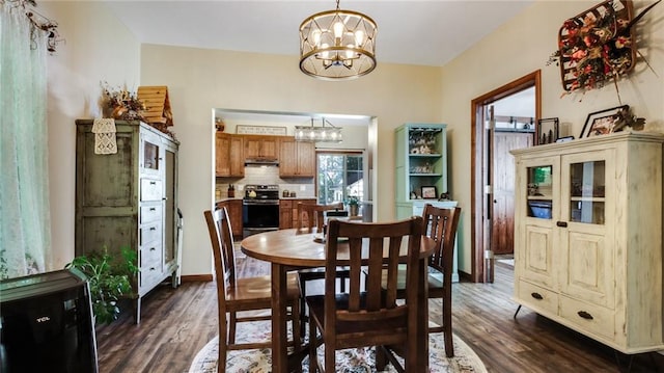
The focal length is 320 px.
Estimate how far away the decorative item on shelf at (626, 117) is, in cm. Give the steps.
Opposite edges: (612, 118), (645, 118)
Actual size ≈ 20.3 cm
Size in pixels = 645 − 612 = 33 px
Distance from the camera = focal length × actual size ÷ size in pixels = 320 × 20.3 ÷ 33 = 196.8 cm
